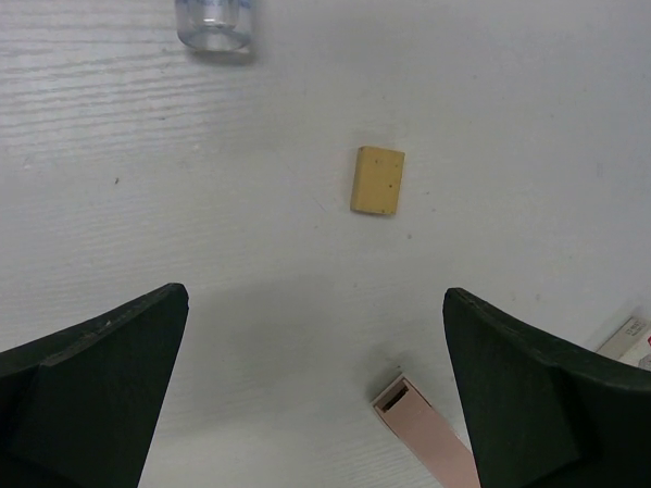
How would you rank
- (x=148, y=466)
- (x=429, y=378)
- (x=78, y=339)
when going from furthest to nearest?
(x=429, y=378), (x=148, y=466), (x=78, y=339)

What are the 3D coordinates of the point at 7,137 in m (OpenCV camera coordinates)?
(-0.138, -0.046, 0.183)

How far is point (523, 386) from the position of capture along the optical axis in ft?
0.288

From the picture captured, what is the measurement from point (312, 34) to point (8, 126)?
143 millimetres

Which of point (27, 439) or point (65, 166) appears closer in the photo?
point (27, 439)

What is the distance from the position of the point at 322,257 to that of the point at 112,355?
0.131 meters

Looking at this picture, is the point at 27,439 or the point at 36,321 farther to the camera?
the point at 36,321

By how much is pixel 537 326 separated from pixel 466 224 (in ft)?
0.266

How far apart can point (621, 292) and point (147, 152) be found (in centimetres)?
28.9

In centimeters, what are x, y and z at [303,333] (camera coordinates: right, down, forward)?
(-1.1, 4.7, 22.2)

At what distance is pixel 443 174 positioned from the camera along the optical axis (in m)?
0.230

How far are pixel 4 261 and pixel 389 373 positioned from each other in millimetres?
196

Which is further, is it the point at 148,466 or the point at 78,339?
the point at 148,466

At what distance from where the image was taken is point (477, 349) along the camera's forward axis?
11.5cm

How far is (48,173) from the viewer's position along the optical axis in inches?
7.39

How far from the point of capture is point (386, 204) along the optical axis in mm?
214

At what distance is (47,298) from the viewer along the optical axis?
0.193 meters

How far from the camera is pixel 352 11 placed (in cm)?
21.0

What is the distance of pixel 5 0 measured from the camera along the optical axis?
6.98 inches

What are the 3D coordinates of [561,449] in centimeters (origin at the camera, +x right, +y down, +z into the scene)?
(4.1, 3.6, 7.3)

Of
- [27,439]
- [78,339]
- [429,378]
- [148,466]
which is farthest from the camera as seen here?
[429,378]

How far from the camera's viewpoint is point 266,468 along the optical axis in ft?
0.743

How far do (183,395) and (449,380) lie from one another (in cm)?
14.7
